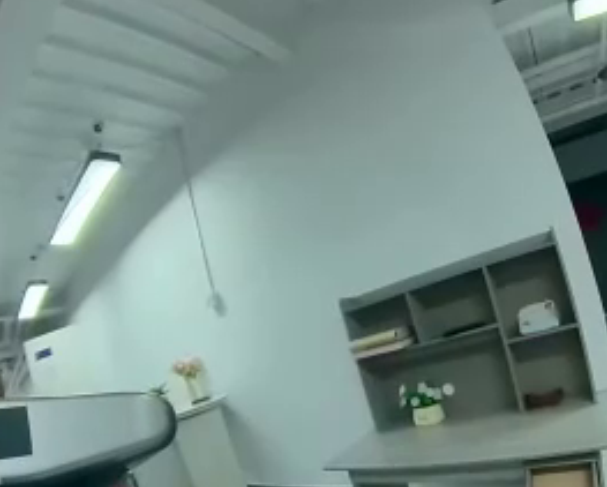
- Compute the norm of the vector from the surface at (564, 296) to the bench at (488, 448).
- It's about 59.6 cm.
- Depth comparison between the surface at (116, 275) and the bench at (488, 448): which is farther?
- The surface at (116, 275), it's more distant.
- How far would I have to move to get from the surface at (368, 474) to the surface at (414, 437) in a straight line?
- Approximately 23.8 cm.
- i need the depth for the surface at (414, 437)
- Roughly 108.0 cm.
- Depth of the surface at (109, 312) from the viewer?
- Approximately 343.8 cm.
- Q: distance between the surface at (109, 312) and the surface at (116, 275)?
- They're about 44.0 cm apart.
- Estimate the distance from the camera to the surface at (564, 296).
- I'd say 96.1 cm.
